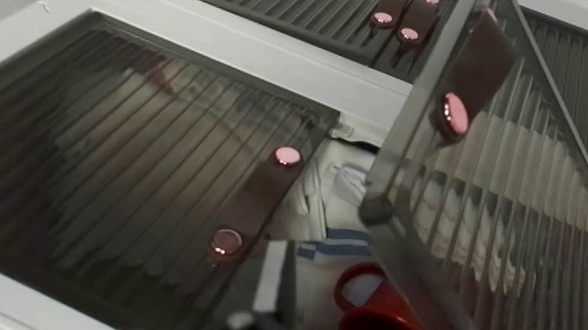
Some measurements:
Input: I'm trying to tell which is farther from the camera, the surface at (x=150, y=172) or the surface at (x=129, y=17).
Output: the surface at (x=129, y=17)
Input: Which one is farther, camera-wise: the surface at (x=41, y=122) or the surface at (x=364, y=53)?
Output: the surface at (x=364, y=53)
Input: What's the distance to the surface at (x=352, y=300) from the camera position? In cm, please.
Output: approximately 42.0 cm
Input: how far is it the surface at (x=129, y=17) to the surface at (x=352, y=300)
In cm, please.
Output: approximately 26.2 cm
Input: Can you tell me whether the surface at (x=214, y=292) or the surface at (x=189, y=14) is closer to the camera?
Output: the surface at (x=214, y=292)
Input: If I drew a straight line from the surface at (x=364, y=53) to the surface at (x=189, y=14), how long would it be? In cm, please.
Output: approximately 13.4 cm
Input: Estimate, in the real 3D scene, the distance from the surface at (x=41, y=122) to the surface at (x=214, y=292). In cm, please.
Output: approximately 15.6 cm
